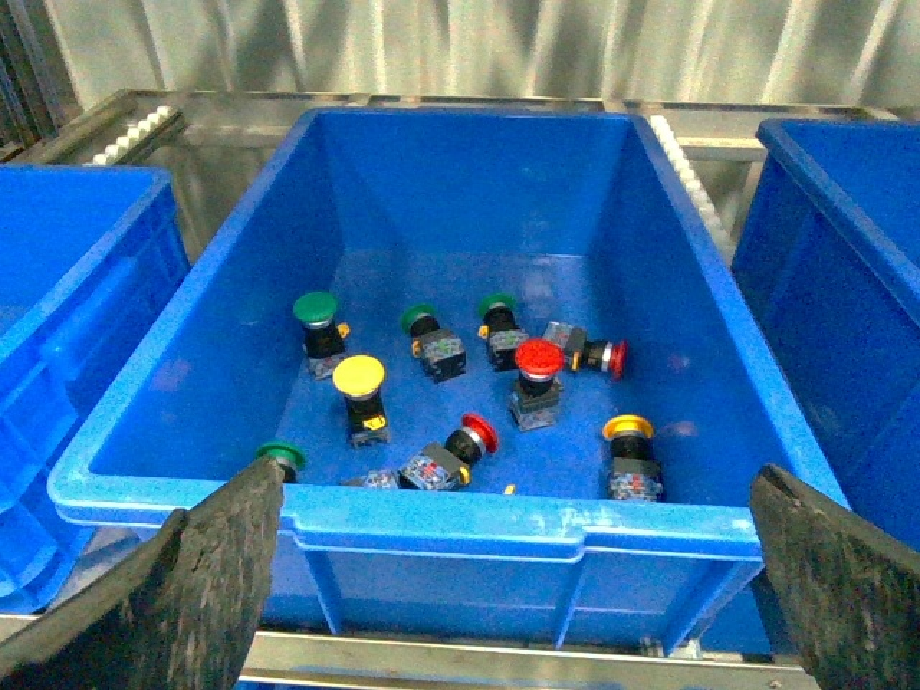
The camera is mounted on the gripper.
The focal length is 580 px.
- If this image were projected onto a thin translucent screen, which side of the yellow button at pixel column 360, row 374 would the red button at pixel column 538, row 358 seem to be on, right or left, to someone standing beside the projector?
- right
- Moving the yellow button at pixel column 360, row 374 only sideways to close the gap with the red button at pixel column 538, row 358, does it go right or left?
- right
